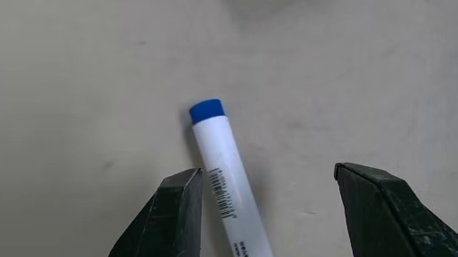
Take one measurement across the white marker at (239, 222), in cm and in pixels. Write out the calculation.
Actual size ≈ 1.3 cm
Edge pixels: (224, 227), (260, 216)
Apparent size = √((260 - 224)² + (227 - 216)²) = 38 px
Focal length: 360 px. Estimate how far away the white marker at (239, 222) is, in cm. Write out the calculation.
Distance from the camera = focal length · actual size / apparent size = 360 · 1.3 / 38 = 12.3 cm
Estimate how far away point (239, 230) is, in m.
0.125
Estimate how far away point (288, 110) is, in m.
0.144
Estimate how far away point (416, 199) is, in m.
0.074
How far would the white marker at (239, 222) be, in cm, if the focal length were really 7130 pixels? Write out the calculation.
Distance from the camera = focal length · actual size / apparent size = 7130 · 1.3 / 38 = 243.9 cm
